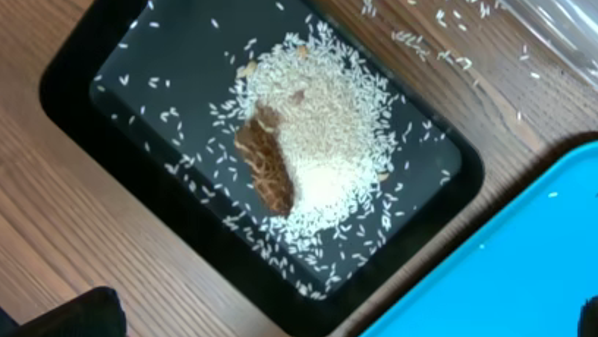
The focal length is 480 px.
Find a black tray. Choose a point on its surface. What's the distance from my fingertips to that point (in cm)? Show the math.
Where the fingertips would meet: pixel (348, 315), depth ≈ 9.5 cm
Black tray: pixel (96, 88), depth ≈ 35.7 cm
Ahead = object depth - fingertip depth = 35.7 - 9.5 = 26.2 cm
Right of the fingertips ≈ -19.3 cm
Down from the fingertips ≈ -7.8 cm
Distance = sqrt(ahead^2 + right^2 + down^2) = sqrt(26.2^2 + (-19.3)^2 + (-7.8)^2) = 33.5 cm
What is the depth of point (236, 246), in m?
0.37
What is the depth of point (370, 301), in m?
0.37
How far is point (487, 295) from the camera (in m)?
0.35
